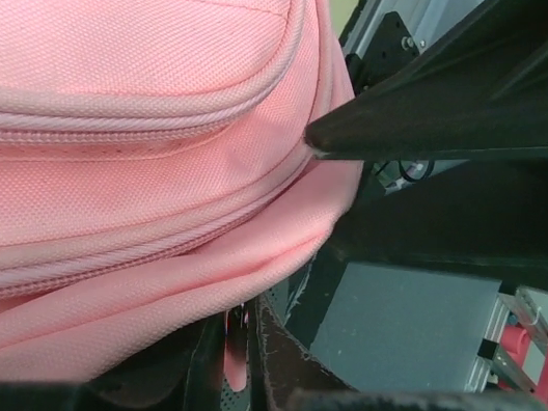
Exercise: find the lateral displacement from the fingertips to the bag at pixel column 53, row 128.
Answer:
Left 3.8cm
